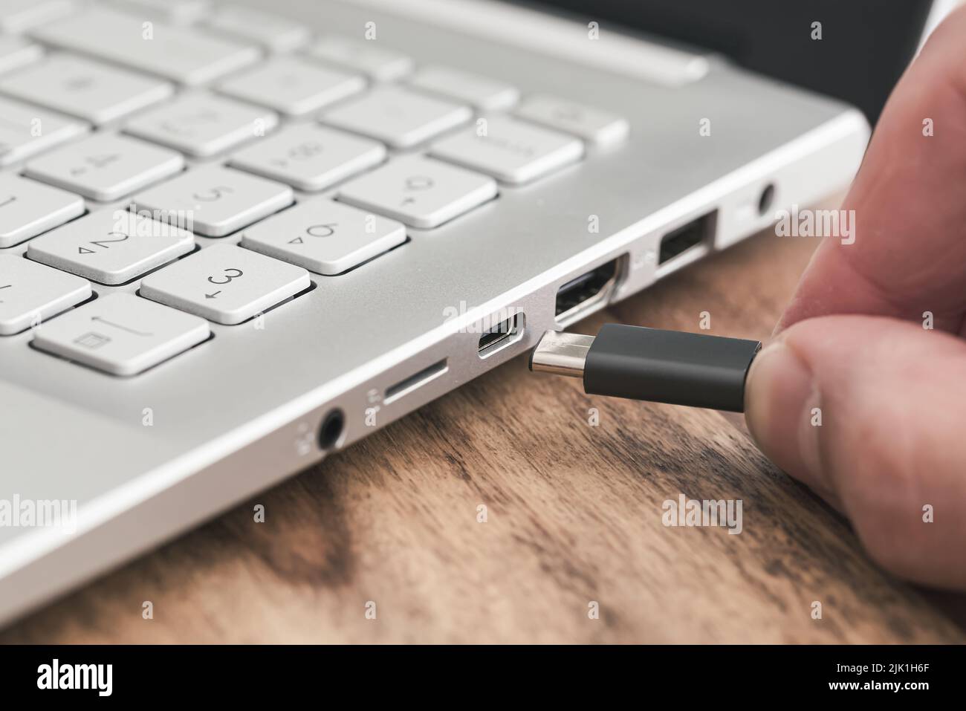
Question: I'd like the real length of the black usb-c connector, please.
a. 4.8 centimetres b. 18.6 centimetres c. 9.5 centimetres d. 2.5 centimetres
Answer: d.

Question: What's the minimum gripper opening that fits around the black usb-c connector?
Answer: 0.8 centimetres.

Question: Looking at this photo, what's the depth of the black usb-c connector?
a. 20.5 centimetres b. 12.3 centimetres
Answer: a.

